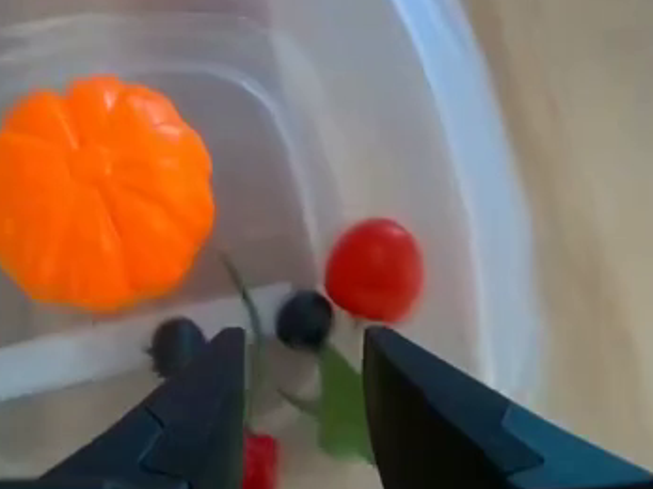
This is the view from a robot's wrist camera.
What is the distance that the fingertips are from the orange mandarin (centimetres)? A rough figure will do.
My estimate: 6 cm.
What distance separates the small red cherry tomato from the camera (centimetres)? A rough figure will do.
The camera is 15 cm from the small red cherry tomato.
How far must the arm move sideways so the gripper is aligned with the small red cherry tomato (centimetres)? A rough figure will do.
Approximately 2 cm to the right.
